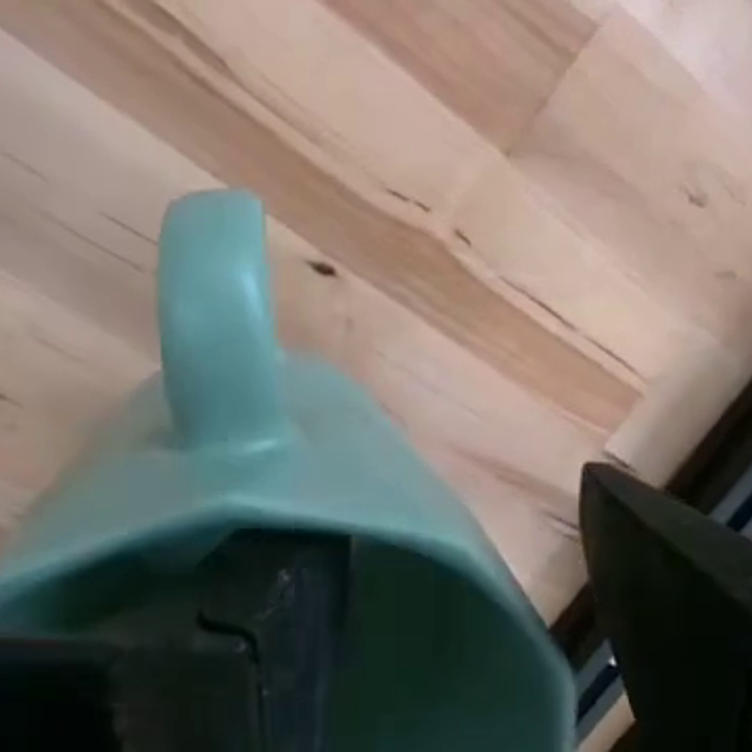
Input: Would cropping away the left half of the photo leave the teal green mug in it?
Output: no
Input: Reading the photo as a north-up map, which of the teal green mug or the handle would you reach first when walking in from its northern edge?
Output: the handle
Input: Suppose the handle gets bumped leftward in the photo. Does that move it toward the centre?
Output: no
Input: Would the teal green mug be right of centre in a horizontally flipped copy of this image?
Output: yes
